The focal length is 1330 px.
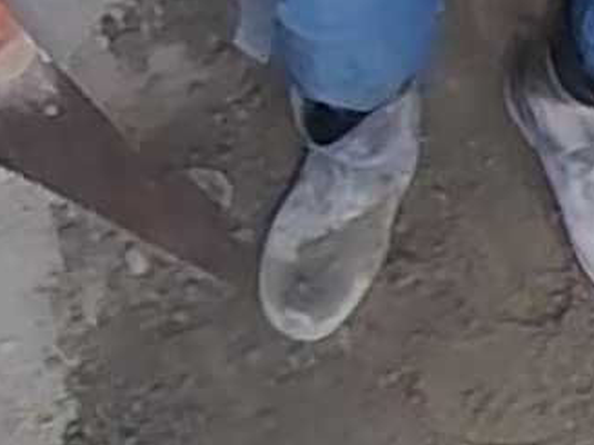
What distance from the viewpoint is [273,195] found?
1.242m

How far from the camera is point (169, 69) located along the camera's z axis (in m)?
1.257

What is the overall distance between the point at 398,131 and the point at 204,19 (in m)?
0.277

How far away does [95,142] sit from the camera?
1.060 metres

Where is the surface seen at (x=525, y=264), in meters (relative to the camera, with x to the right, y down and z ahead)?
(0.210, 0.038, 1.216)

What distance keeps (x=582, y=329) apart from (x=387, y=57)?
52.2 cm

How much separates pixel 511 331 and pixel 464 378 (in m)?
0.061

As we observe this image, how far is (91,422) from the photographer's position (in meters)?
1.190

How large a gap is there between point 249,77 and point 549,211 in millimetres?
310

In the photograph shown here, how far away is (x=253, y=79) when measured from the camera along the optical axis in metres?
1.270

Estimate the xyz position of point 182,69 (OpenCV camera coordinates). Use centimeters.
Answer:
(-10.7, -14.4, 126.1)

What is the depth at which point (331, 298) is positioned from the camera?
3.818 ft

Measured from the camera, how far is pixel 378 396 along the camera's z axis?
3.918ft

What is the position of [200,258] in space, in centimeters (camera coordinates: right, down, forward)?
(-8.3, 3.1, 116.9)

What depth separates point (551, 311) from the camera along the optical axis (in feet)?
3.956

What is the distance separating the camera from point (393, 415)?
1.189 metres
